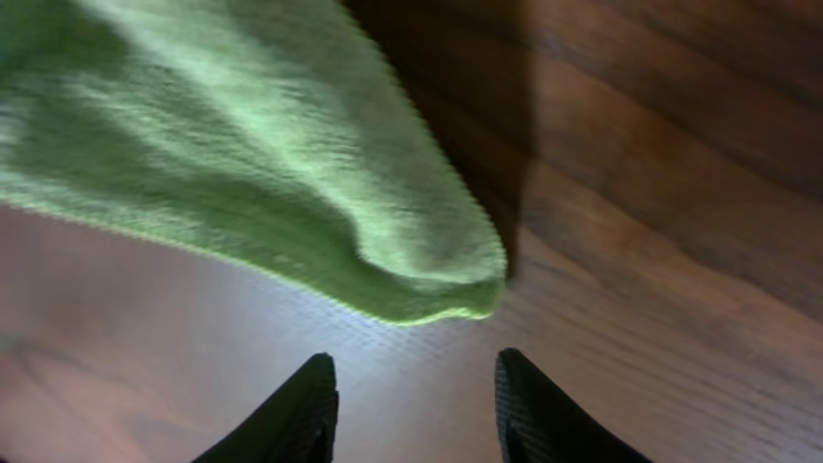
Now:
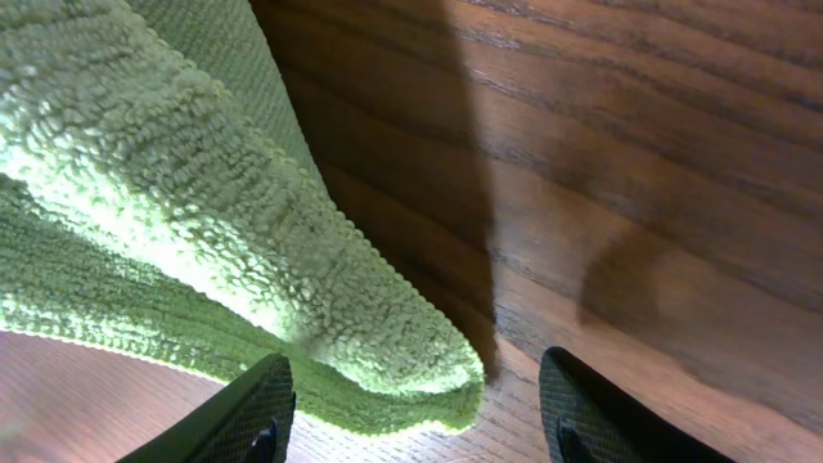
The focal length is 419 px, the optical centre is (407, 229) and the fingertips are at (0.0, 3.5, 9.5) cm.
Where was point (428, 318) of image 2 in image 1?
[471, 209]
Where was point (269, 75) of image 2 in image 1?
out of view
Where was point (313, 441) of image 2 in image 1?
[330, 330]
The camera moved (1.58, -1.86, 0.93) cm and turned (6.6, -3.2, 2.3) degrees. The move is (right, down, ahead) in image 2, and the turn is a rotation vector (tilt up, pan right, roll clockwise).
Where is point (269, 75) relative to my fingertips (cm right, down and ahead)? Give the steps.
Same point in image 1: out of view, so can't triangulate
Depth by eye ≈ 10.6 cm
Right of the camera = (x - centre x) × depth / focal length = (269 - 407) × 10.6 / 419 = -3.5 cm
Down from the camera = (y - centre y) × depth / focal length = (75 - 229) × 10.6 / 419 = -3.9 cm
From the fingertips = (right, down, depth) - fingertips = (-3.5, -3.9, 10.6) - (0.0, 3.5, 9.5) = (-3.5, -7.4, 1.1) cm
Is that point where the fingertips would close? no
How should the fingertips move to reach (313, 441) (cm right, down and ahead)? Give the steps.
Same point in image 1: (330, 330)
Lens distortion: small
Without the rotation = (330, 330) rotated by (-6.6, 3.2, -2.3) degrees = (357, 384)
Disparity in y = 384 - 441 = -57 px
Pixels from centre = 384 - 229 = 155 px
Depth = (focal length × move down - pixels from centre × move ahead) / disparity = (419 × (-1.86) - 155 × 0.93) / (-57) = (-779.34 - 144.15) / (-57) = -923.49 / (-57) = 16.2 cm
Right of the camera = (x - centre x) × depth / focal length = (313 - 407) × 16.2 / 419 = -3.6 cm
Down from the camera = (y - centre y) × depth / focal length = (441 - 229) × 16.2 / 419 = 8.2 cm
From the fingertips = (right, down, depth) - fingertips = (-3.6, 8.2, 16.2) - (0.0, 3.5, 9.5) = (-3.6, 4.7, 6.7) cm
Is that point where the fingertips would close? no
